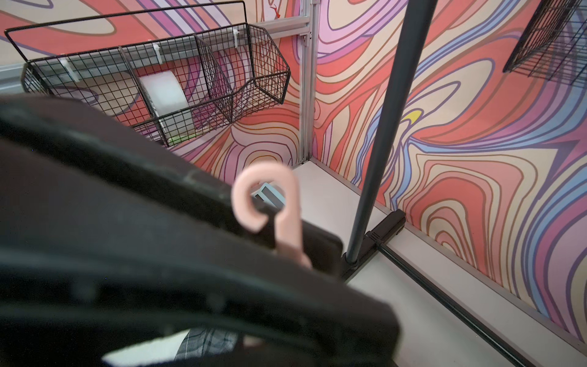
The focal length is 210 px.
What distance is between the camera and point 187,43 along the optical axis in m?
0.39

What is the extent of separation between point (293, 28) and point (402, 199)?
0.49 metres

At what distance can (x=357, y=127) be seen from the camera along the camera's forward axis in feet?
1.89

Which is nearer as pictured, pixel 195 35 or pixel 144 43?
pixel 144 43

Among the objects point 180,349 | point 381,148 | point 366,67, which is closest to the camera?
point 180,349

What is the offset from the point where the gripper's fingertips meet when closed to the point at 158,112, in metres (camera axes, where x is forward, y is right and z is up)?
(0.216, -0.194, 0.151)

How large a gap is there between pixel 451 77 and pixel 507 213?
0.840 ft

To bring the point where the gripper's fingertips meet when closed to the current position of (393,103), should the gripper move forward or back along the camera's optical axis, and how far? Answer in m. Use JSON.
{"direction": "forward", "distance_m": 0.124}

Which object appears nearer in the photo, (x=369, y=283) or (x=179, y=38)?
(x=179, y=38)

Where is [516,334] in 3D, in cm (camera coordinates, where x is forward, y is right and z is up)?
(35.4, 40.3, -24.3)

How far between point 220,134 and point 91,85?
25.8 centimetres

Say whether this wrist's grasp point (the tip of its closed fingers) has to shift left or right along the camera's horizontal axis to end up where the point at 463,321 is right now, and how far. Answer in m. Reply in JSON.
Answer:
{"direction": "right", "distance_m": 0.309}

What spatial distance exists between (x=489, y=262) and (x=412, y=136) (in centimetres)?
29.4

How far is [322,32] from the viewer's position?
1.756 feet

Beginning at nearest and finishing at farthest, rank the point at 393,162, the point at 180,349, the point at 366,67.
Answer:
1. the point at 180,349
2. the point at 366,67
3. the point at 393,162

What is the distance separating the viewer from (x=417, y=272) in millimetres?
410

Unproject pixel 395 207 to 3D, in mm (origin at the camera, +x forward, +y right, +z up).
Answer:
(577, 314, -63)

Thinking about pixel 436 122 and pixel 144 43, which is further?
pixel 436 122

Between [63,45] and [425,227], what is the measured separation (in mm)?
792

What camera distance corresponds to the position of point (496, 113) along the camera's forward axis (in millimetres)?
345

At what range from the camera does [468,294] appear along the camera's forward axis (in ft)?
1.32

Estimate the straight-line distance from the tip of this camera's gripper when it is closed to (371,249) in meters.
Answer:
0.42

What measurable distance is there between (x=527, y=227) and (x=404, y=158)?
235 mm

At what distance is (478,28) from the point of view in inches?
12.75

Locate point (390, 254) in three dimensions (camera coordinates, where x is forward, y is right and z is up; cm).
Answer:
(44.0, 23.0, -14.3)

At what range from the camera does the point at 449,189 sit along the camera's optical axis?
447mm

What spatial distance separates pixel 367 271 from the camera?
0.44 m
